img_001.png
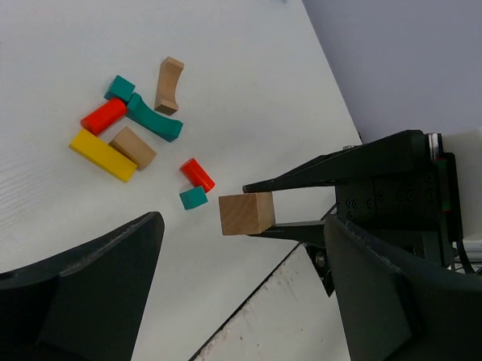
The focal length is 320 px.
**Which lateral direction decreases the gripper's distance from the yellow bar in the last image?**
Left

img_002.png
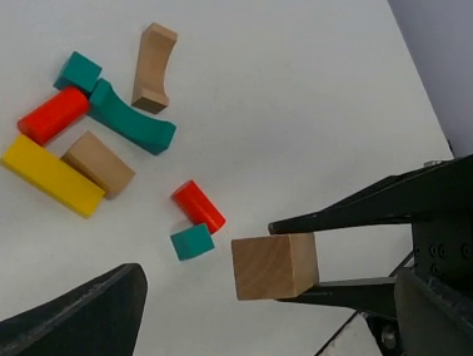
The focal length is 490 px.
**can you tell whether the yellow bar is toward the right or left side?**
Left

